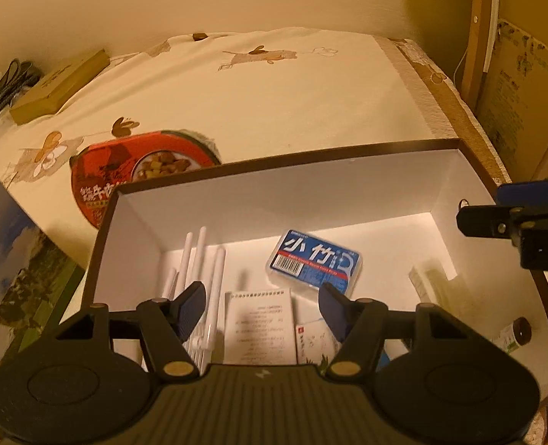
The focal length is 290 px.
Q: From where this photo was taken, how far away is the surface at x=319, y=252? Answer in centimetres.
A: 26.8 cm
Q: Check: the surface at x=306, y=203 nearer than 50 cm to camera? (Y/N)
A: Y
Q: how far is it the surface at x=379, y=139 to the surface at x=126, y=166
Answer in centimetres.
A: 35.9 cm
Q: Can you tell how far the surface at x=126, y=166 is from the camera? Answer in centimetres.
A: 27.9 cm
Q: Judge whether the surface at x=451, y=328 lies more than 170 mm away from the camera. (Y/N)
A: N
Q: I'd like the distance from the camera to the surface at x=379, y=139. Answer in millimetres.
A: 412 mm
